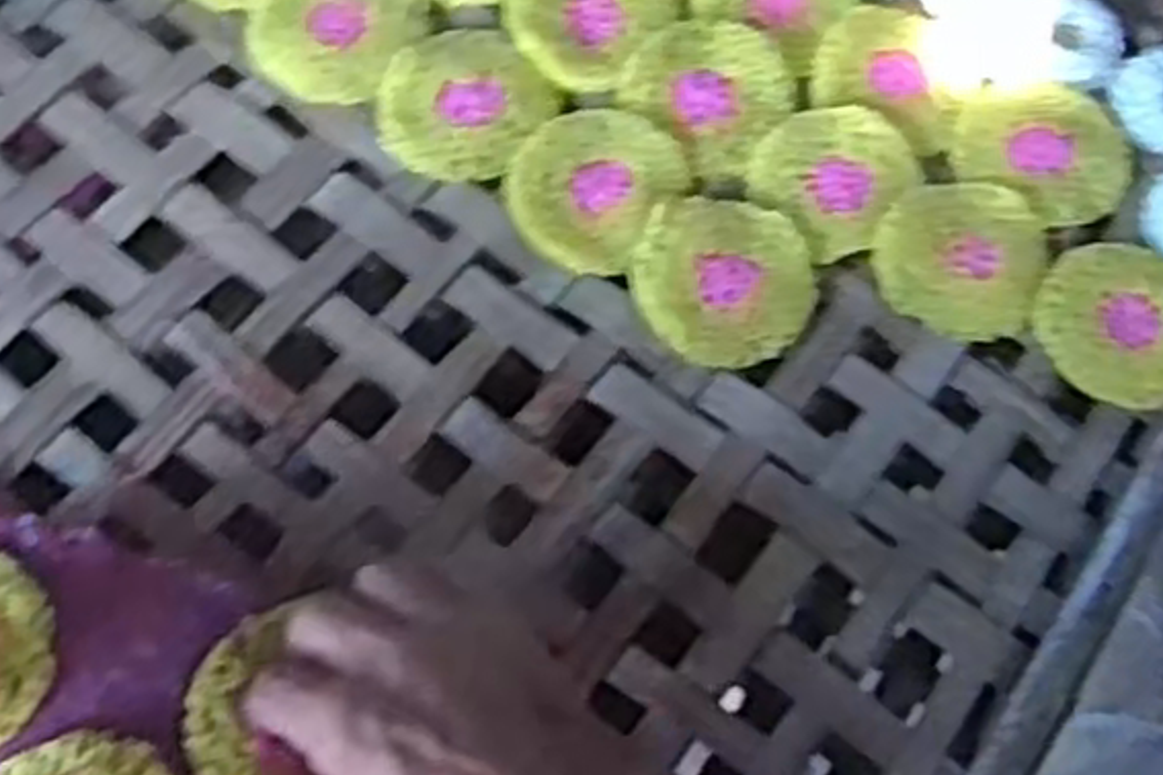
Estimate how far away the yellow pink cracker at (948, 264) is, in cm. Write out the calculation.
Edge pixels: (869, 260), (1050, 260)
Physical size ≈ 7.9 cm
Size in the image = 1050 - 869 = 181 px
Focal length ≈ 1460 px
Distance from the camera = focal length * physical size / size in the image = 1460 * 7.9 / 181 = 63.7 cm
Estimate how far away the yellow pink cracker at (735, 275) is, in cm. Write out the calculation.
Edge pixels: (627, 285), (819, 285)
Physical size ≈ 8.2 cm
Size in the image = 819 - 627 = 192 px
Distance from the camera = focal length * physical size / size in the image = 1460 * 8.2 / 192 = 62.4 cm
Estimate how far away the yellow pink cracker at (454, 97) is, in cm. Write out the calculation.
Edge pixels: (509, 40), (401, 166)
Physical size ≈ 7.5 cm
Size in the image = sqrt((509 - 401)^2 + (166 - 40)^2) = 166 px
Distance from the camera = focal length * physical size / size in the image = 1460 * 7.5 / 166 = 66.0 cm
